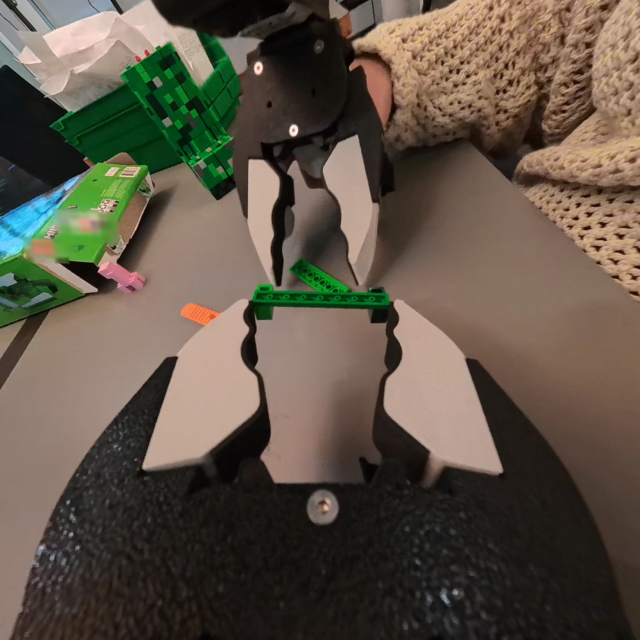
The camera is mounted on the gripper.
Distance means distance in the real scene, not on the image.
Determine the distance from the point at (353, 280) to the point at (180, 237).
27.4 centimeters
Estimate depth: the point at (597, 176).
14.8 centimeters
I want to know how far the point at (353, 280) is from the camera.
21.5 centimeters
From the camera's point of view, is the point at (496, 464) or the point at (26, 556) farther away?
the point at (26, 556)
